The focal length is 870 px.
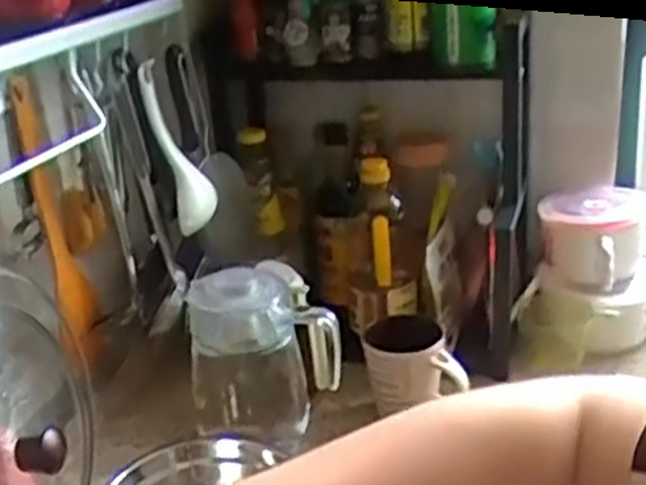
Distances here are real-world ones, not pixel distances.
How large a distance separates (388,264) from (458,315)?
0.428 ft

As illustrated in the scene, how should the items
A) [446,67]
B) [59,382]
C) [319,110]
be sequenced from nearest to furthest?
[59,382], [446,67], [319,110]

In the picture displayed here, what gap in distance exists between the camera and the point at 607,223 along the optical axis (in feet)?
3.611

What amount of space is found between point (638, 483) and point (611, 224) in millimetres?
846

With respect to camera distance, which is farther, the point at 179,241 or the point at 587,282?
the point at 587,282

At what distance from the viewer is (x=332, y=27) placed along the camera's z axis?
1.053 metres

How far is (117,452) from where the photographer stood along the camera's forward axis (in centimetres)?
100.7

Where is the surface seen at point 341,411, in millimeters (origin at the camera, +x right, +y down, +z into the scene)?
(22, 202, 1033)

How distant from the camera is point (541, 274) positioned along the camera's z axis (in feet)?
3.671

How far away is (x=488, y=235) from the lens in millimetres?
1035

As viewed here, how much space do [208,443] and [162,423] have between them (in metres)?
0.201

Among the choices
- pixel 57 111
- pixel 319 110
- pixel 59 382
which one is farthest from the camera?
pixel 319 110

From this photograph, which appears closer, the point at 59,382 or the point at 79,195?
the point at 59,382

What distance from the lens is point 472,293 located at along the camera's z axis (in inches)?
43.06

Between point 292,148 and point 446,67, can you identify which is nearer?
point 446,67

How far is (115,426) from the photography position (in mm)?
1009

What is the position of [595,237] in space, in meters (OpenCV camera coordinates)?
(0.338, -0.006, 1.086)

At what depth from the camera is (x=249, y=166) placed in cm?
112.2

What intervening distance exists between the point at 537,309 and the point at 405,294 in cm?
15.7

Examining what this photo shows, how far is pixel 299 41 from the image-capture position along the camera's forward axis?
110.4 cm

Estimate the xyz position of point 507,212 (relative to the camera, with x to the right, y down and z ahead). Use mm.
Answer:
(215, -35, 1017)

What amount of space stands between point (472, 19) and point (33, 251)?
53.6 centimetres

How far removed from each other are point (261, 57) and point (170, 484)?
60.8 centimetres
